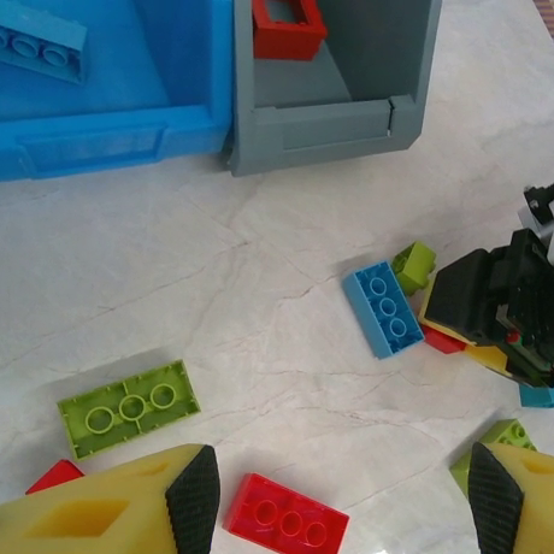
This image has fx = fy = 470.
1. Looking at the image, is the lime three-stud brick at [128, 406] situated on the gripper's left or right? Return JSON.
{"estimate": "left"}
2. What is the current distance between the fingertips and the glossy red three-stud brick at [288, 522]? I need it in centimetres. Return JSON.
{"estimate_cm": 19.5}
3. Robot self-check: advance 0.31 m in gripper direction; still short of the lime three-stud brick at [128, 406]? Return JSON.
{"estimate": false}
